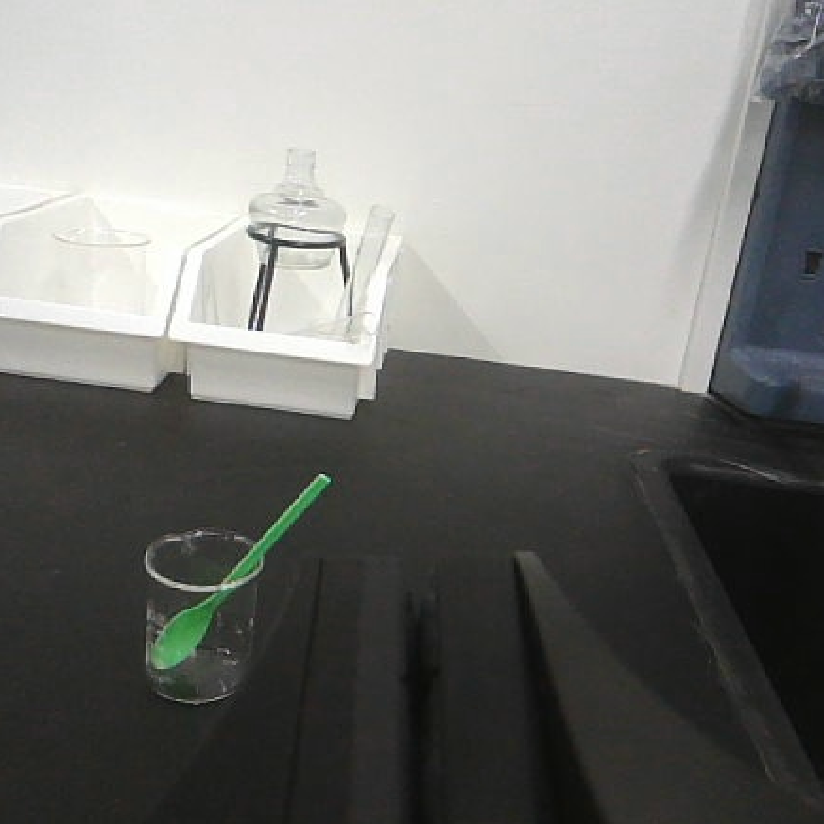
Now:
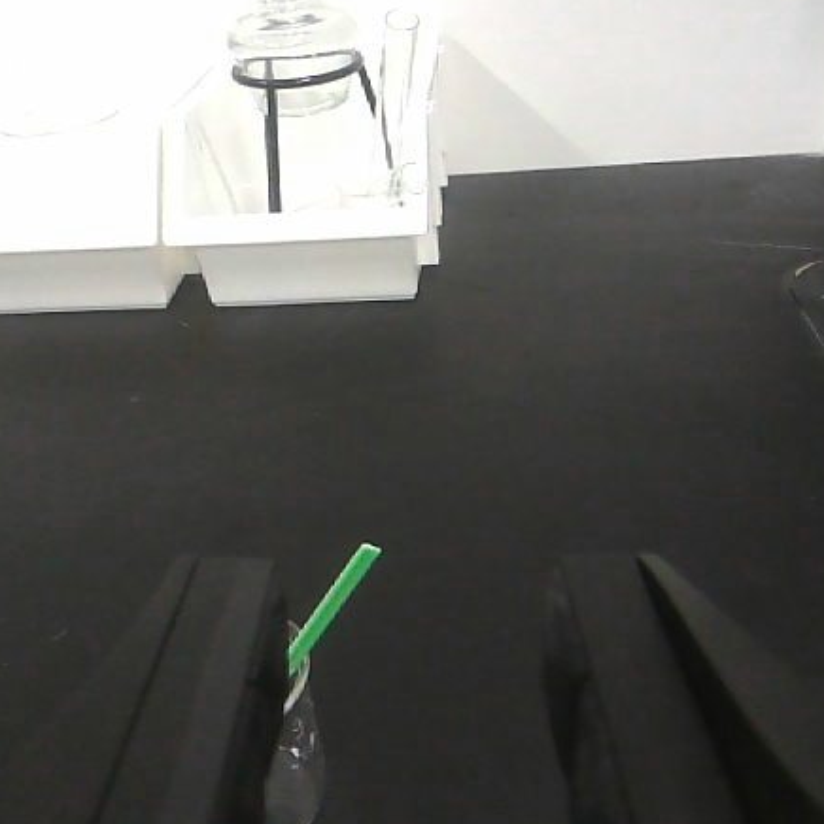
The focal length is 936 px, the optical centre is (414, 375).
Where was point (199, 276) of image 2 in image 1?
[182, 375]
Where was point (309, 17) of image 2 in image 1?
[312, 203]
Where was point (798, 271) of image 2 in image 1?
[639, 452]
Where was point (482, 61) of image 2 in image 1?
[430, 267]
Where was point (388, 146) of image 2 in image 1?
[351, 305]
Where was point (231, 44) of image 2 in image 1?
[251, 209]
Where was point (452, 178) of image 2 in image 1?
[392, 350]
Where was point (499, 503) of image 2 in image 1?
[394, 548]
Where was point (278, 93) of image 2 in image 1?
[279, 249]
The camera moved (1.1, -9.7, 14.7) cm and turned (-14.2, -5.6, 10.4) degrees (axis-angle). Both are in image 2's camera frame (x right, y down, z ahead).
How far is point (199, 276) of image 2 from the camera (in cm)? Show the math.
In image 1: (182, 375)
Lens distortion: small
Without the rotation = (182, 375) rotated by (14.2, 5.6, -10.4) degrees = (255, 176)
Parallax in y = 176 - 276 = -100 px
Pixels from centre = 176 - 375 = -199 px
Depth = (focal length * move down - pixels from centre * move ahead) / parallax = (936 * (-9.7) - (-199) * 14.7) / (-100) = (-9079.2 - (-2925.3)) / (-100) = -6153.9 / (-100) = 61.5 cm
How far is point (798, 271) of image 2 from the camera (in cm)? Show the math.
In image 1: (639, 452)
Lens distortion: small
Without the rotation = (639, 452) rotated by (14.2, 5.6, -10.4) degrees = (732, 165)
Parallax in y = 165 - 271 = -106 px
Pixels from centre = 165 - 375 = -210 px
Depth = (focal length * move down - pixels from centre * move ahead) / parallax = (936 * (-9.7) - (-210) * 14.7) / (-106) = (-9079.2 - (-3087)) / (-106) = -5992.2 / (-106) = 56.5 cm
